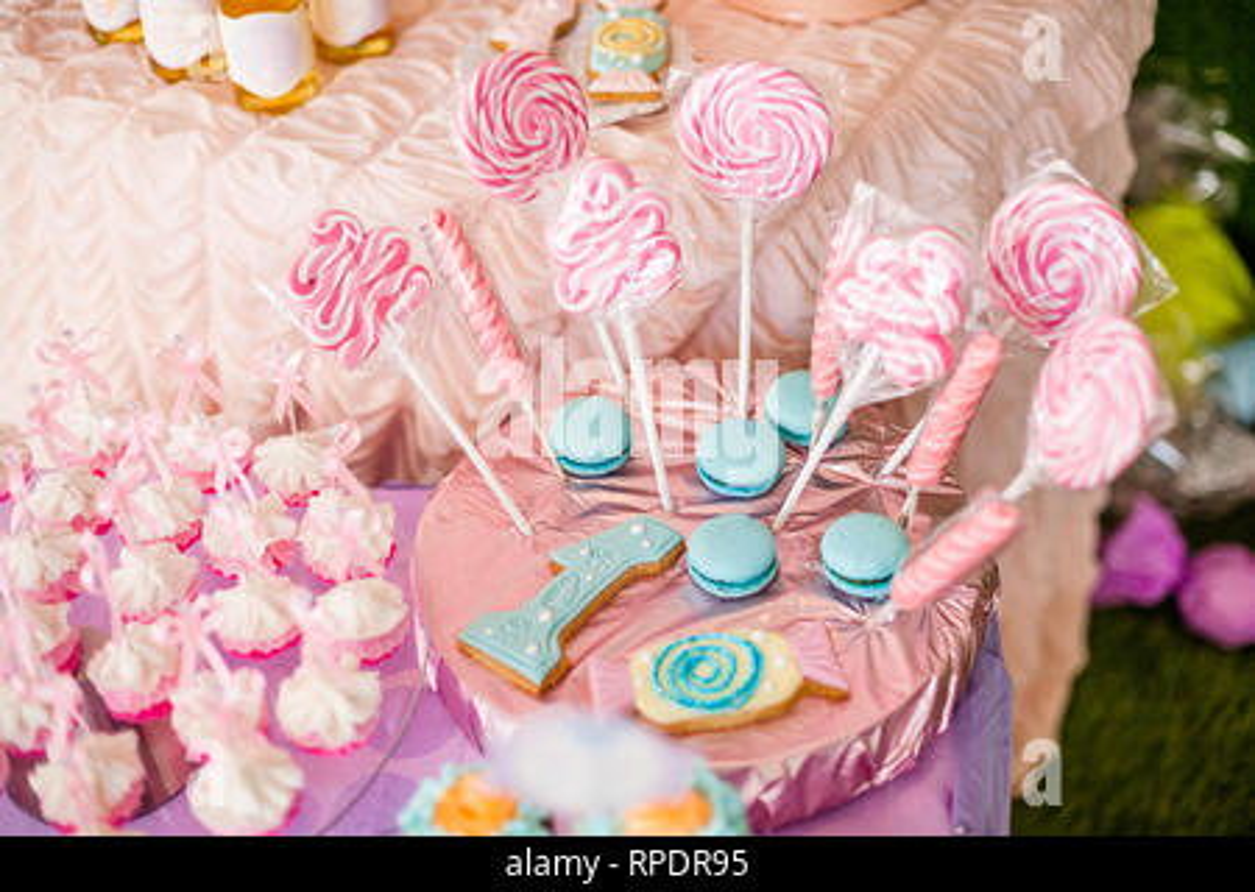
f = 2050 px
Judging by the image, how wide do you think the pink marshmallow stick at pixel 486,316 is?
0.018 m
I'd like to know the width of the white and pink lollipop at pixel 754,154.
0.070 m
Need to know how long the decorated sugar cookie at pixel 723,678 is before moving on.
0.114 m
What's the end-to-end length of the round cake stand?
0.272 m
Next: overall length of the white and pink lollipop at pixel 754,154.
0.169 m
